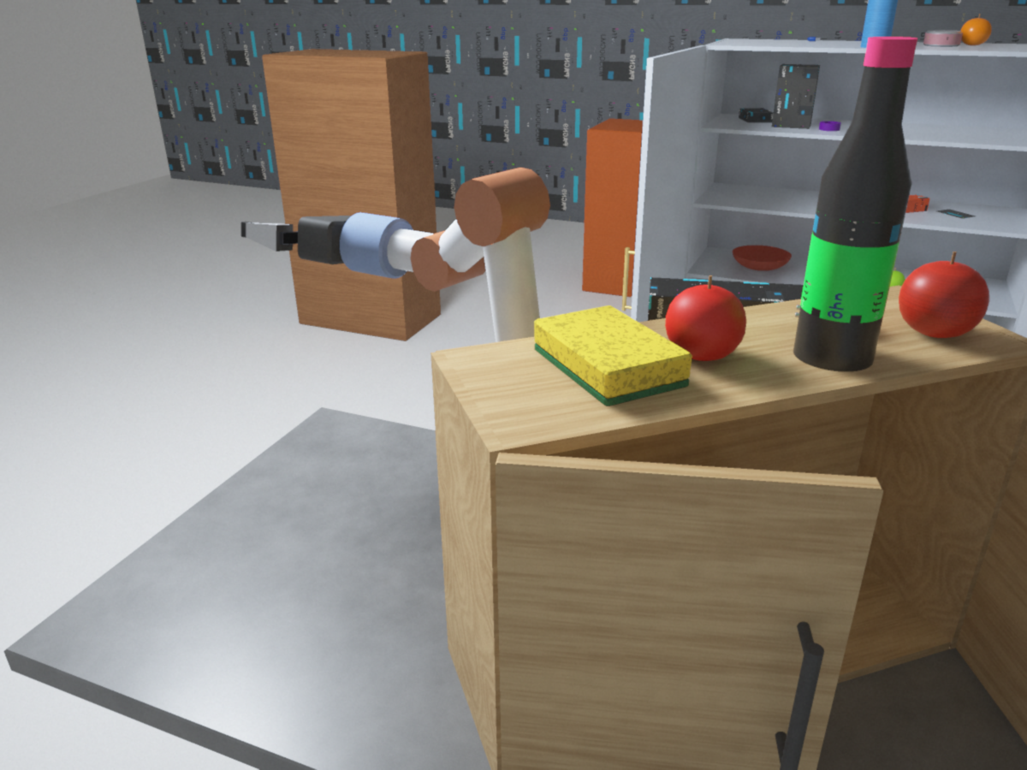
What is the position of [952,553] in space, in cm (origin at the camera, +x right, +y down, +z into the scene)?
(41.6, 16.0, 75.6)

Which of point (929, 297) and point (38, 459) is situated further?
point (38, 459)

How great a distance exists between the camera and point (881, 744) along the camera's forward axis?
68.2 centimetres

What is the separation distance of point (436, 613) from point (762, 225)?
2057 millimetres

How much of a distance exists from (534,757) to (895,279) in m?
1.988

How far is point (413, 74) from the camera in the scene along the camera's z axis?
275.8 centimetres

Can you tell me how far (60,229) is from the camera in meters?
4.466

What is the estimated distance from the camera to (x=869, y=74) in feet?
1.749

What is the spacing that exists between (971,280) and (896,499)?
0.908 ft

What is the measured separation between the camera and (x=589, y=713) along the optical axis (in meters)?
0.579

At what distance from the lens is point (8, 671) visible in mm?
1585

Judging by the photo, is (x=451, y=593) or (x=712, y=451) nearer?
(x=451, y=593)

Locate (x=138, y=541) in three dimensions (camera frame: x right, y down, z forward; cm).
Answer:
(-91.7, 38.4, 195.0)

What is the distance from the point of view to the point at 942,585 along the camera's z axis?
30.49 inches

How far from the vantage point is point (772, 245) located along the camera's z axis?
2.551 meters

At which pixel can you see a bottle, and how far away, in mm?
(859, 220), 555 mm

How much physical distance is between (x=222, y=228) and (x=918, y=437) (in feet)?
14.108

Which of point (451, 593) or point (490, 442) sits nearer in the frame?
point (490, 442)
